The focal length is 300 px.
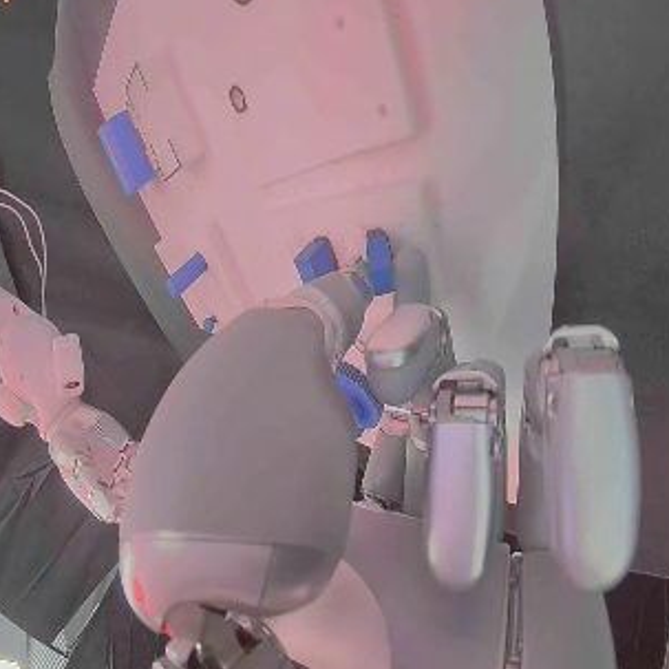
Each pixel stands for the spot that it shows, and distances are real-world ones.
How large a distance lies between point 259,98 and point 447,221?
10.5 cm

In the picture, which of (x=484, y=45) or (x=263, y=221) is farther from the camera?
(x=263, y=221)

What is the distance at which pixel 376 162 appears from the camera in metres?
0.123

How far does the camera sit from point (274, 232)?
0.190 m

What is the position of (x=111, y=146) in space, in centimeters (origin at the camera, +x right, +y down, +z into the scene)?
(-21.2, -14.0, 22.0)

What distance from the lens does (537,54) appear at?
6.7 centimetres

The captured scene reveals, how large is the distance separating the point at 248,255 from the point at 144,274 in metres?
0.411

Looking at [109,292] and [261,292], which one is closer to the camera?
[261,292]

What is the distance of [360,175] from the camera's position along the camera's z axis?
13.1 centimetres

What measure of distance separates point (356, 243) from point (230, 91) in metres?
0.100

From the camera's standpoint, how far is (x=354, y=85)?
105 millimetres

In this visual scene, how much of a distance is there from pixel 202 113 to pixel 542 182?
0.634 ft

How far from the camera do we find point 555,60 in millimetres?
64

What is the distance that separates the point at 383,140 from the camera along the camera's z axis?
11.2cm

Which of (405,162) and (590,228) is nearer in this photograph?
(590,228)

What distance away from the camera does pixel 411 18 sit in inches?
3.24

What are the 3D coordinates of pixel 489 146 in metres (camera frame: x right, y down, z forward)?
(0.056, -0.055, 0.093)
